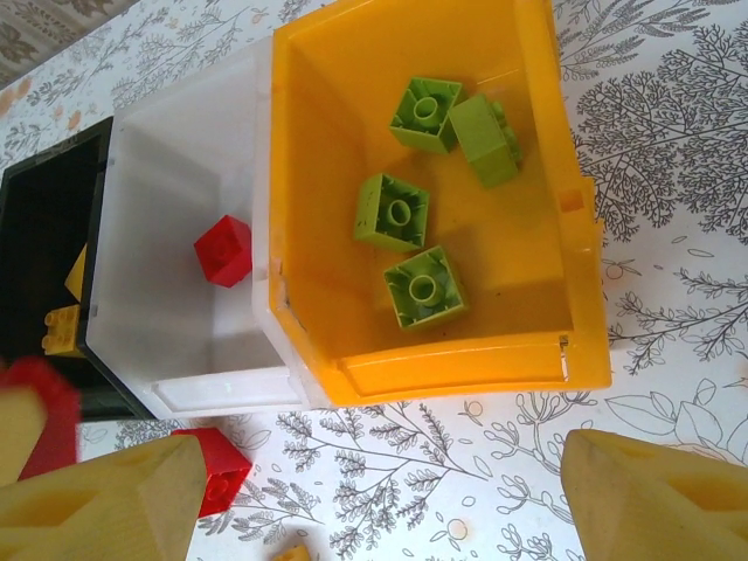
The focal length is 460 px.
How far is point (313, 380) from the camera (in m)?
0.20
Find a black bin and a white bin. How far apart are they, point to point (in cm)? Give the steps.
Black bin: at (41, 199), depth: about 33.1 cm
White bin: at (165, 199), depth: about 28.5 cm
Gap across the image: about 11.4 cm
Depth gap = 33.1 - 28.5 = 4.6 cm
Distance = sqrt(gap across the image^2 + depth gap^2) = sqrt(11.4^2 + 4.6^2) = 12.3 cm
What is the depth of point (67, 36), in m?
0.53
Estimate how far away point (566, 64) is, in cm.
23.5
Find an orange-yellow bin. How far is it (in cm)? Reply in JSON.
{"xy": [468, 372], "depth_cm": 18.5}
